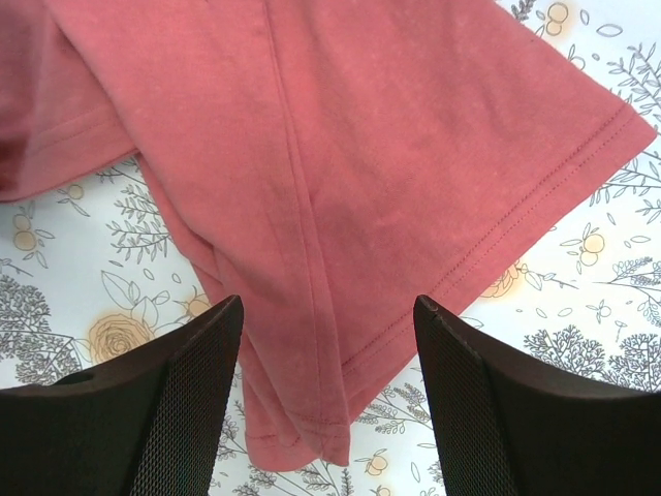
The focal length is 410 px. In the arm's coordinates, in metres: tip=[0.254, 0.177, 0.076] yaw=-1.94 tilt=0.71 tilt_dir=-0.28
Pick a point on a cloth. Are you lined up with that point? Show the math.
Cloth: pixel (352, 126)
Where the gripper would land if lowered straight down: (337, 270)
Offset right in the image ≈ 0.008 m
Offset up in the image ≈ 0.072 m
Image right, in the arm's axes = (cos(yaw), sin(yaw)) = (cos(-1.94), sin(-1.94)) = (-0.361, -0.933)
Image up, in the arm's axes = (-sin(yaw), cos(yaw)) = (0.933, -0.361)
Move = offset right × image right + offset up × image up = 0.008 × (-0.361, -0.933) + 0.072 × (0.933, -0.361) = (0.064, -0.033) m
Goal = tip + move = (0.254, 0.177) + (0.064, -0.033) = (0.318, 0.144) m
Distance to move = √(0.064² + (-0.033)²) = 0.072 m
Lined up (within 0.02 m)? 0.072 ≥ 0.02, so no
